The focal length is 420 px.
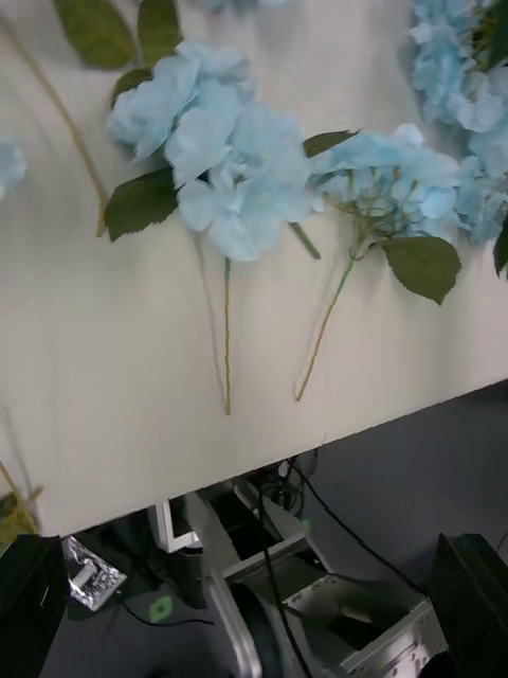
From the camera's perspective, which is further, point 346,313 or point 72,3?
point 346,313

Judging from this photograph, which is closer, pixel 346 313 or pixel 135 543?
pixel 346 313

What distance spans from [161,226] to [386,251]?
0.263 m

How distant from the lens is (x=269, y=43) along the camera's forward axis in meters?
0.362

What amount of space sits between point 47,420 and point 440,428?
6.412 ft

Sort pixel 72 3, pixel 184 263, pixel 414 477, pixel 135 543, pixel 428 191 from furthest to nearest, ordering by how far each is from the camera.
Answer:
pixel 414 477, pixel 135 543, pixel 428 191, pixel 184 263, pixel 72 3

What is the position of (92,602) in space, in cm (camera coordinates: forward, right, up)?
(101.3, -39.2, -65.0)

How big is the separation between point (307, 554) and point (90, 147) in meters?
0.661

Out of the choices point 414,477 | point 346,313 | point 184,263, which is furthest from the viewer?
point 414,477

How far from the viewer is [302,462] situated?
1.512 metres

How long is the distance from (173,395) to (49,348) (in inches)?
4.34

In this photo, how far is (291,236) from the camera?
40.8cm

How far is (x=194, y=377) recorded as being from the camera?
1.240 ft

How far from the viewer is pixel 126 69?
30.5 cm

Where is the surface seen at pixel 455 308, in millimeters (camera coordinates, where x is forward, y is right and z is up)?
(570, 281, 42)

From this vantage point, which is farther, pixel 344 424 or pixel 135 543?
pixel 135 543

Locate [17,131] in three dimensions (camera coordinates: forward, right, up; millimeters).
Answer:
(278, -158, 140)

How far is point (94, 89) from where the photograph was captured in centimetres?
29.7

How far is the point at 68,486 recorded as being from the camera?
335 mm

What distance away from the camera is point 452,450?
6.591 ft

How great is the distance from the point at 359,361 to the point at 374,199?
0.595 feet

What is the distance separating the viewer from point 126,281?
33.2 cm

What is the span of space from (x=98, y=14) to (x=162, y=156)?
0.095 meters
